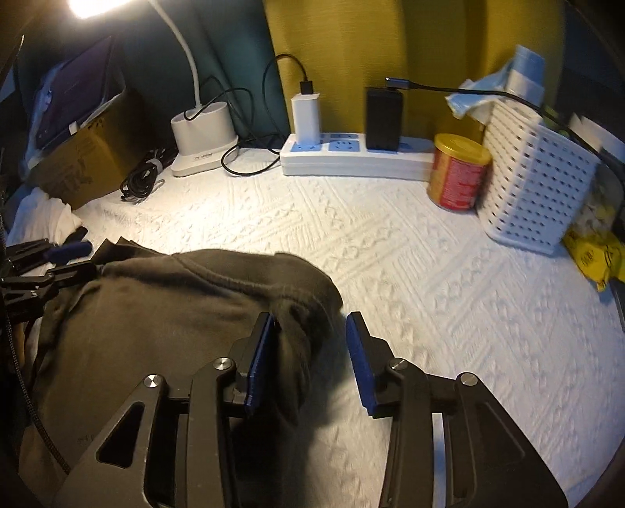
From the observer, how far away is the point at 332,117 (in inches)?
10.20

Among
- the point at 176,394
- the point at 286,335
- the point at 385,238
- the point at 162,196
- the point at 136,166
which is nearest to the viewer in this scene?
the point at 176,394

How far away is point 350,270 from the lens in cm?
17.0

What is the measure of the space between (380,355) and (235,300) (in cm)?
9.0

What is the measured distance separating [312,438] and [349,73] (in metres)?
0.317

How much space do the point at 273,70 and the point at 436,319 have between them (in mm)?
317

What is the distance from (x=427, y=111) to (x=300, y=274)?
0.248 m

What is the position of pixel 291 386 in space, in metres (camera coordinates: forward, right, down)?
(0.099, -0.008, 0.060)

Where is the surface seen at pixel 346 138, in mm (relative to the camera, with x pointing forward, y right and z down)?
(259, 44, -137)

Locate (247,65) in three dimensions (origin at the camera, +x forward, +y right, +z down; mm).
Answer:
(233, -80, -245)

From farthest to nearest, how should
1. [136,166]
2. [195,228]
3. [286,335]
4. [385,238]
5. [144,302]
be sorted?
1. [136,166]
2. [195,228]
3. [385,238]
4. [144,302]
5. [286,335]

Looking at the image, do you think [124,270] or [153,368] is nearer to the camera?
[153,368]

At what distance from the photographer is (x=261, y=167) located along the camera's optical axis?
0.281 metres

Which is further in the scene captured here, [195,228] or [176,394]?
[195,228]

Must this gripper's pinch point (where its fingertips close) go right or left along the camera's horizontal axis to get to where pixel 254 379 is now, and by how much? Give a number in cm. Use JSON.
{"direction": "left", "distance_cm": 1.9}

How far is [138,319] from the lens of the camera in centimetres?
13.5

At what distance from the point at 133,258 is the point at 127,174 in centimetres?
25.4

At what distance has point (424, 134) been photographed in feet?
0.824

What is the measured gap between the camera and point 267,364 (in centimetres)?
9.4

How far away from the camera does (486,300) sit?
0.450ft

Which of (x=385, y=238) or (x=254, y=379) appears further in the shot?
(x=385, y=238)

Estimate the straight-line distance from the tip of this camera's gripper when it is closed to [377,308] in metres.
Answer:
0.046

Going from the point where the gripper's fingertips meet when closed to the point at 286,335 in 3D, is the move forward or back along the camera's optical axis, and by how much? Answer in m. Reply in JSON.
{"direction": "back", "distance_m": 0.023}

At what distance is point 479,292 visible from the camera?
14.2 centimetres

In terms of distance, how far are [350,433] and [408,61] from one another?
0.316 metres

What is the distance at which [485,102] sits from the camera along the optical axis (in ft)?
0.463

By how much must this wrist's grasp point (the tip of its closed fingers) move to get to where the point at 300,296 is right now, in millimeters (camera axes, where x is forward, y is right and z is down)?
(-14, -5, -16)
